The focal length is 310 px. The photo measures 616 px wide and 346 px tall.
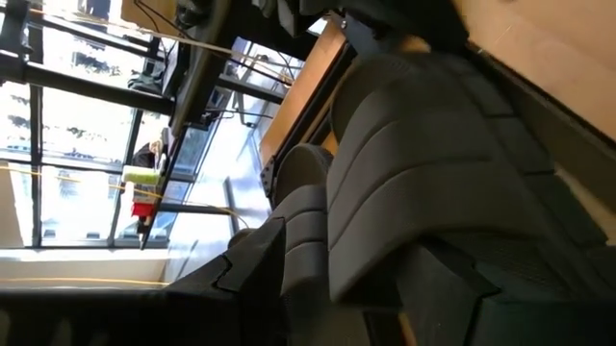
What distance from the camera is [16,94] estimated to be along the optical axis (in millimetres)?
2835

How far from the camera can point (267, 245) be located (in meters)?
0.078

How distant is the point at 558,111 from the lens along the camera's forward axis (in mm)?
253

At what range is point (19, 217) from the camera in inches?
138.59

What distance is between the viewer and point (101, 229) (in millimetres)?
4059

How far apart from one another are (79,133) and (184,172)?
111.6cm

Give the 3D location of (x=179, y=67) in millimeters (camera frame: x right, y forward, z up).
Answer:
(-343, 811, 284)

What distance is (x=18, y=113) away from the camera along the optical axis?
2.938 meters

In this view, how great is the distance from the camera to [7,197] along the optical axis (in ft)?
10.793

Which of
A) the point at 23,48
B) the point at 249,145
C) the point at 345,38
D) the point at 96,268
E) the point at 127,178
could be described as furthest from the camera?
the point at 96,268

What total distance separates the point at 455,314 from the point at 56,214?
4790mm

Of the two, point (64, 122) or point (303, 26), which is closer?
point (303, 26)

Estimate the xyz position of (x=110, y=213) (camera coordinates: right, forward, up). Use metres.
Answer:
(-2.571, 3.960, -0.490)

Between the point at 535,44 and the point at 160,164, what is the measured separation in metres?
2.223

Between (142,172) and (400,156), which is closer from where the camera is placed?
(400,156)

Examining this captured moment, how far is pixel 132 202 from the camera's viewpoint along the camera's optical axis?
2.183 metres

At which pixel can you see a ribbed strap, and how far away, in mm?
(423, 173), 91 mm

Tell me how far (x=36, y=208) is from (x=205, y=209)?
219.8 centimetres
